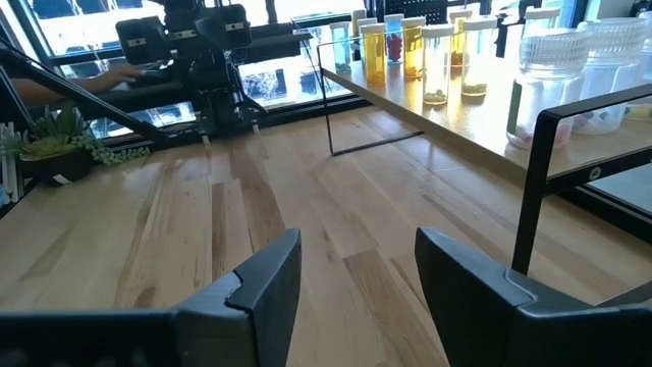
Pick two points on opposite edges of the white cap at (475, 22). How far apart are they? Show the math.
Physical span ≈ 2.7 cm
Endpoints: (464, 24), (496, 21)
Span in pixels = √((496 − 464)² + (24 − 21)²) = 32 px
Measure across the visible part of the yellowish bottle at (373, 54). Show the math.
Physical span ≈ 6.0 cm
Endpoints: (372, 25), (374, 84)
Span in pixels = √((374 − 372)² + (84 − 25)²) = 59 px
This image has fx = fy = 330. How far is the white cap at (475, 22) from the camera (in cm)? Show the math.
Distance = focal length × physical span / span in pixels = 330 × 2.7 / 32 = 27.8 cm
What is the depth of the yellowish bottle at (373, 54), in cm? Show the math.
Distance = focal length × physical span / span in pixels = 330 × 6.0 / 59 = 33.6 cm
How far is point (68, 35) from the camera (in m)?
1.935
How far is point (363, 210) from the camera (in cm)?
41.3
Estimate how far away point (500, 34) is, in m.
2.869
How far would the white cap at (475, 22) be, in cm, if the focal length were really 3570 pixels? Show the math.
Distance = focal length × physical span / span in pixels = 3570 × 2.7 / 32 = 301.2 cm
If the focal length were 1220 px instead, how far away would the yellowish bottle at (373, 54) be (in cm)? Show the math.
Distance = focal length × physical span / span in pixels = 1220 × 6.0 / 59 = 124.1 cm
